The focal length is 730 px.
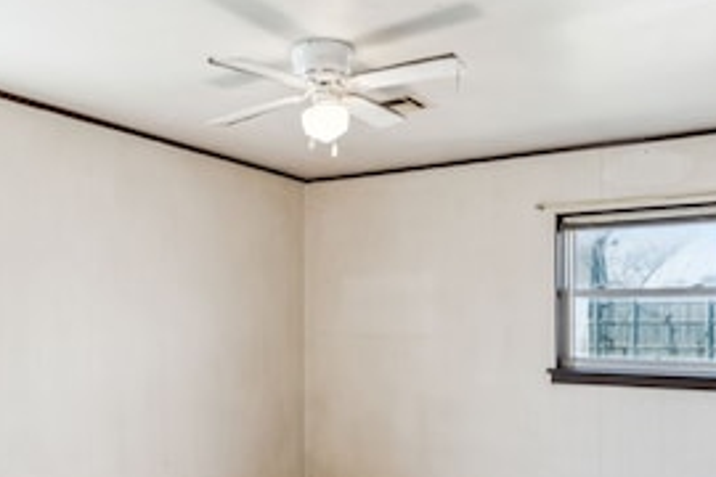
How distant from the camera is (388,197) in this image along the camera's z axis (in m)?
4.87

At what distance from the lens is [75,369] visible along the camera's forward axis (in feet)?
11.1

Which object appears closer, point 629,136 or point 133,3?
point 133,3

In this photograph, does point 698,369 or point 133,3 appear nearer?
point 133,3

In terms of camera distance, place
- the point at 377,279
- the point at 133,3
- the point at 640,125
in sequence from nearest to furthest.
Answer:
the point at 133,3 → the point at 640,125 → the point at 377,279

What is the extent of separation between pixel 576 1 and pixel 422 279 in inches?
100

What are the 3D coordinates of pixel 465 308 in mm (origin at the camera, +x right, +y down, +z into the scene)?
(652, 451, 4524)

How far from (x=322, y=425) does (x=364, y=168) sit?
178 centimetres

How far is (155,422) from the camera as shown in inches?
150

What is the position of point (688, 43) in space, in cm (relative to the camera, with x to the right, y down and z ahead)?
(116, -67, 274)

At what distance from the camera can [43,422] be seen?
3207 mm

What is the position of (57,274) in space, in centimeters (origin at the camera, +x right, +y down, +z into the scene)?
(-141, 18, 335)

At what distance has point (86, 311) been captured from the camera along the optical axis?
3.49 metres

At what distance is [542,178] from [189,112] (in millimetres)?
2051

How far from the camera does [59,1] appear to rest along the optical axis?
7.58 ft

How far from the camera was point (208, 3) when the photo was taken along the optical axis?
91.9 inches

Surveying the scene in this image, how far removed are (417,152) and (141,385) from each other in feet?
6.73

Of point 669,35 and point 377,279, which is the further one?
point 377,279

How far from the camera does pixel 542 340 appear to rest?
4250 millimetres

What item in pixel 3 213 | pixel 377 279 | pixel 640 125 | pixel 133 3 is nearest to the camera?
pixel 133 3

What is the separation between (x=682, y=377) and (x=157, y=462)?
9.24ft

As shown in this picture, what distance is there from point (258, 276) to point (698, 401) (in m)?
2.65

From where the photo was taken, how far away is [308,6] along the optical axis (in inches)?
92.5
